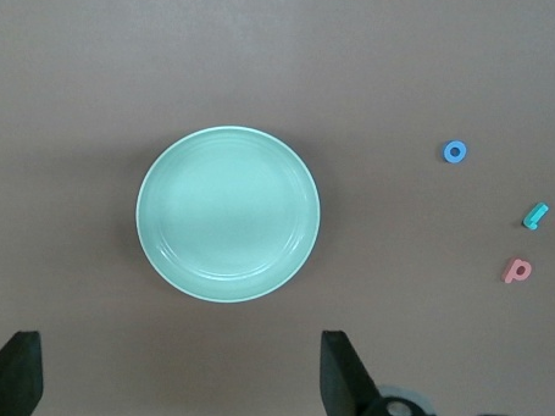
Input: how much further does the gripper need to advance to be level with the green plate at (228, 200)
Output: about 36.6 centimetres
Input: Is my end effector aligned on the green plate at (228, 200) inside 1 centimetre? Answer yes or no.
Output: no
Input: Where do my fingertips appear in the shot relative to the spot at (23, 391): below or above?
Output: above
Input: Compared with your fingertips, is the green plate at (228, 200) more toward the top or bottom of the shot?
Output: top
